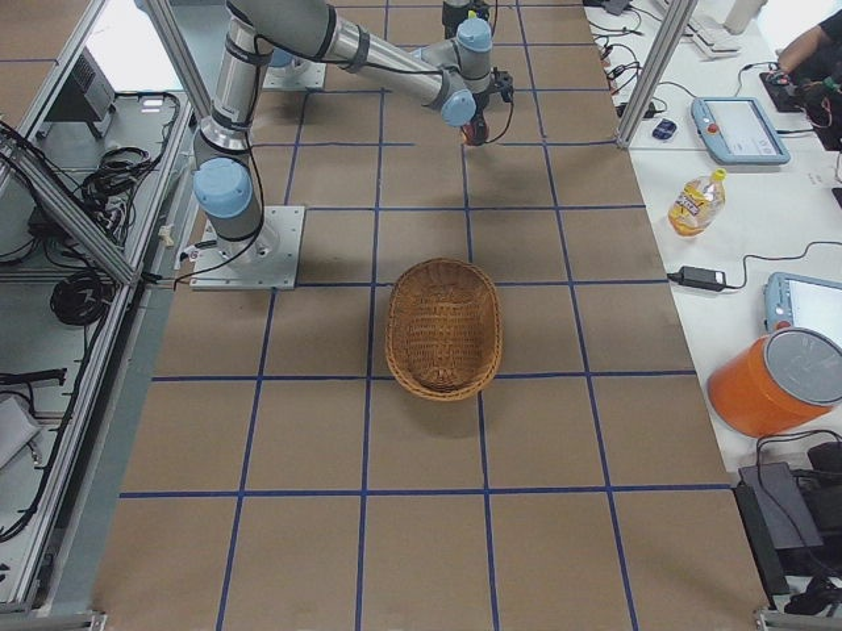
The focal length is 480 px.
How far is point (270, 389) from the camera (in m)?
1.053
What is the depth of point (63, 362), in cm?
179.1
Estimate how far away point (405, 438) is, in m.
0.997
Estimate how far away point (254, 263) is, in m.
1.186
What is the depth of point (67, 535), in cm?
165.2
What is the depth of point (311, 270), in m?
1.205
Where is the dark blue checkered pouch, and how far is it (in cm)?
(665, 129), 152.0 cm
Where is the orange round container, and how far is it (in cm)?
(782, 381), 91.4 cm
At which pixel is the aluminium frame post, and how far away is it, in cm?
(646, 96), 126.2 cm
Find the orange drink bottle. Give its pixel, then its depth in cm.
(700, 200), 125.2 cm
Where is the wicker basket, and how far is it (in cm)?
(445, 331), 109.2 cm
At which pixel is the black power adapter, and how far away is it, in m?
(711, 279), 1.247 m
